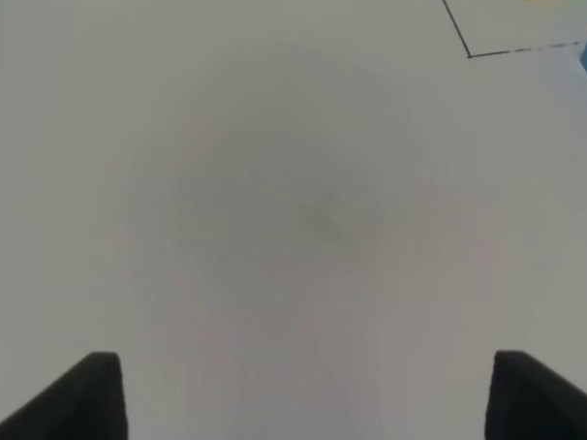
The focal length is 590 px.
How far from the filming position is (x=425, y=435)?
1.098 feet

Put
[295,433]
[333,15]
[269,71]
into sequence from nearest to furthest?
1. [295,433]
2. [269,71]
3. [333,15]

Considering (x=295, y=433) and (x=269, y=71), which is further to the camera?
(x=269, y=71)

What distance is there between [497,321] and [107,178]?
299mm

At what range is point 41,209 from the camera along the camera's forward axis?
441 millimetres

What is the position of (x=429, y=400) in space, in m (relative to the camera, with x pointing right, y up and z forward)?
(0.079, -0.105, 0.345)

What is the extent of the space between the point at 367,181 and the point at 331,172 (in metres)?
0.028

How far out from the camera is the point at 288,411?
13.64 inches

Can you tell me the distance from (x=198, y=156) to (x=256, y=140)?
48mm

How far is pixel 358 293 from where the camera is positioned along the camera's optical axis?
0.387 meters

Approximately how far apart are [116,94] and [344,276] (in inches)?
10.30

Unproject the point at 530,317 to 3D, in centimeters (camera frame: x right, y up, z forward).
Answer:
(14.8, -6.1, 37.1)

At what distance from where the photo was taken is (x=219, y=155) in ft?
1.517

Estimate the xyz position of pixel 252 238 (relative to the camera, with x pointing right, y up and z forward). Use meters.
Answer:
(-0.029, -0.013, 0.417)

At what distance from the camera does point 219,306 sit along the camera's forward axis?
1.272 ft

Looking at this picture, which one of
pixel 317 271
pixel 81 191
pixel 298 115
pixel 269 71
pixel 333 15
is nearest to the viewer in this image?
pixel 317 271

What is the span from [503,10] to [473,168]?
0.190m

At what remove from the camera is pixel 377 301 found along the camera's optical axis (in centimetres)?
38.3

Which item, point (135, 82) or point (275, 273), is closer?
point (275, 273)

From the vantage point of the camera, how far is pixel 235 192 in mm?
441

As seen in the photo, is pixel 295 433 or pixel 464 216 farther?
pixel 464 216

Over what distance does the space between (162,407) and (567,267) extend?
272 millimetres

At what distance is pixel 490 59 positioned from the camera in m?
0.505
